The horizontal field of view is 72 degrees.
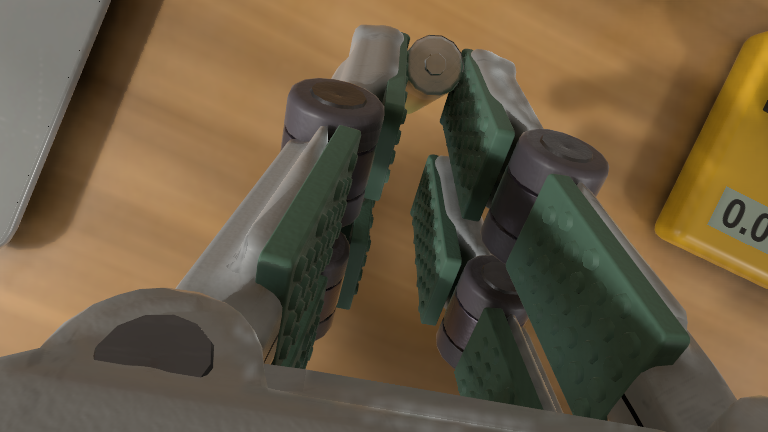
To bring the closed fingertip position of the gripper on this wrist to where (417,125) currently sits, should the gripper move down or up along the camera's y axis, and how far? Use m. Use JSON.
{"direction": "up", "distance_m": 0.030}

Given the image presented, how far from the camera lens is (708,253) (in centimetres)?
25.3

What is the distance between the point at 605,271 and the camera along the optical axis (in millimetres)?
67

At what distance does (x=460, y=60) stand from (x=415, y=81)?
1.2cm

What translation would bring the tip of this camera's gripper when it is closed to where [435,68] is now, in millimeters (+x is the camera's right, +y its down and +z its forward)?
(5, -21, -6)

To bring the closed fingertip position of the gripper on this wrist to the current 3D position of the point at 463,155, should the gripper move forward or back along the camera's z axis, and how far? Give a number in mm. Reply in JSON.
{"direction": "back", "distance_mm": 20}

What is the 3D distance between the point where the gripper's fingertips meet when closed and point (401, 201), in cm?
12.7

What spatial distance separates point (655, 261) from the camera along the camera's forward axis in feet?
0.894

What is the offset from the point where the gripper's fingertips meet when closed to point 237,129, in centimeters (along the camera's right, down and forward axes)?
(-7.4, -2.7, 11.6)

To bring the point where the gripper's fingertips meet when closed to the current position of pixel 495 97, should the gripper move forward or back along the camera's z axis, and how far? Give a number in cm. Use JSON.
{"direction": "back", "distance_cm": 2.4}

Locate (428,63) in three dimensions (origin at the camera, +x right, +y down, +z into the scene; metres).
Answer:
(0.010, -0.035, 0.122)

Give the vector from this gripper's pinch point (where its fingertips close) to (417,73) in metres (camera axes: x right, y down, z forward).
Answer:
(0.001, -0.020, -0.005)

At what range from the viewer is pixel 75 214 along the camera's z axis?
0.791ft

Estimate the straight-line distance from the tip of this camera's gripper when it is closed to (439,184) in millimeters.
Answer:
10

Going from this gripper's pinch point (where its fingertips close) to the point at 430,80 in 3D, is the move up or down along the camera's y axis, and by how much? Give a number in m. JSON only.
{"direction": "up", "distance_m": 0.019}

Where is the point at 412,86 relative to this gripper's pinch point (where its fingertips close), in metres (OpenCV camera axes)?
(0.000, -0.017, -0.004)

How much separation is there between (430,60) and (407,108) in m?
0.034

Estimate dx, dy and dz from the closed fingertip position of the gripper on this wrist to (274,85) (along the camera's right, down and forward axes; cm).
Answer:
(-5.7, -4.7, 11.5)

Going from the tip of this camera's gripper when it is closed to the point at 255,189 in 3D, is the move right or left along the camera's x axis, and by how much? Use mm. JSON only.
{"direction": "left", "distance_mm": 23}
